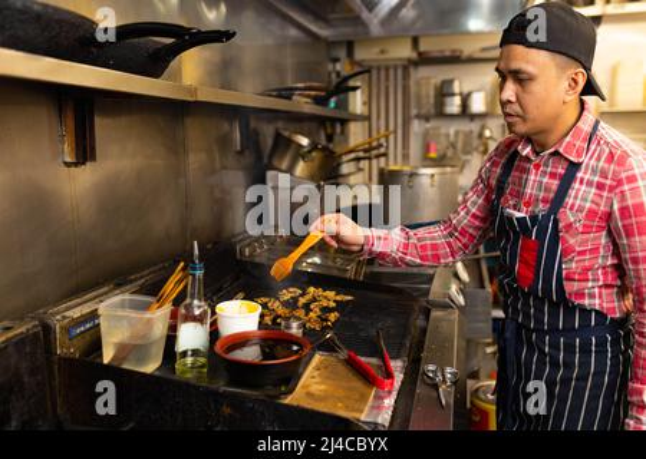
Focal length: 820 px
bigger of the red plastic bowl and the glass bottle with dark liquid ... glass bottle with dark liquid
the glass bottle with dark liquid grip opening (metres) ... 0.07
the flat top griddle @ (350, 313) distance from the red plastic bowl @ (264, 366) (metres) ... 0.54
the plastic container @ (132, 332) width, estimated (metres) ... 0.15
